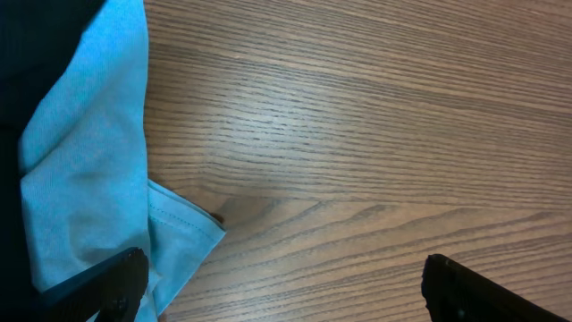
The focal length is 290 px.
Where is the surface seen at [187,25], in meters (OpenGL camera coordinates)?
(-0.060, 0.082, -0.174)

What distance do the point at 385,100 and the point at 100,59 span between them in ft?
0.608

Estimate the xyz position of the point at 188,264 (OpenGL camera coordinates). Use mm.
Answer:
(-64, -66, -186)

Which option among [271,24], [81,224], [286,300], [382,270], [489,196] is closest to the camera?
[81,224]

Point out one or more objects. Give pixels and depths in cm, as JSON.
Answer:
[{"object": "light-blue garment", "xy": [89, 161], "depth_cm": 15.7}, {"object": "counter", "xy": [375, 134], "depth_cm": 21.7}]

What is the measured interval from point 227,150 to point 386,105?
122mm

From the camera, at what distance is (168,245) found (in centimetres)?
17.8

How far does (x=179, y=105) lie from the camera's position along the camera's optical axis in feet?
0.585

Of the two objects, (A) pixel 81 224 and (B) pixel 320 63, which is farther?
(B) pixel 320 63

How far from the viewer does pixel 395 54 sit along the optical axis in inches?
8.43

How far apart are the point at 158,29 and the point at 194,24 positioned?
21mm

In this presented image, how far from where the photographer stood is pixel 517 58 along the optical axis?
24.6cm

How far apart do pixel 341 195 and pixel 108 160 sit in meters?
0.152

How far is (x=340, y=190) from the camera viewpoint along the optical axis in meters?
0.214

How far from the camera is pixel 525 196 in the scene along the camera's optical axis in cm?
26.6

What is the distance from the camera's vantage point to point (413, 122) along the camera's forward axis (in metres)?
0.225

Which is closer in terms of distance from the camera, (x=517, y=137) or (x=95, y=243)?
(x=95, y=243)

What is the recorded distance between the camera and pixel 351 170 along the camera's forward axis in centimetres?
21.5
